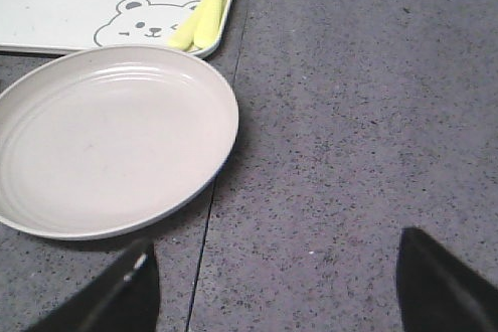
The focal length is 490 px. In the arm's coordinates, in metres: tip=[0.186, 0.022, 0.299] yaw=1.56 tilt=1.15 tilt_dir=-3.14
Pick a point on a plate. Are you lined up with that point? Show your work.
Plate: pixel (110, 136)
Going straight down, the gripper lands: below the picture
Offset right in the picture ≈ -0.147 m
Offset up in the picture ≈ 0.229 m
Picture right, in the arm's axes = (cos(yaw), sin(yaw)) = (cos(1.56), sin(1.56)) = (0.011, 1.000)
Picture up, in the arm's axes = (-sin(yaw), cos(yaw)) = (-1.000, 0.011)
Move = offset right × picture right + offset up × picture up = -0.147 × (0.011, 1.000) + 0.229 × (-1.000, 0.011) = (-0.231, -0.144) m
New position = tip + move = (0.186, 0.022) + (-0.231, -0.144) = (-0.045, -0.122) m
Length of the move = √((-0.231)² + (-0.144)²) = 0.272 m
Lined up (within 0.02 m)? 0.272 ≥ 0.02, so no
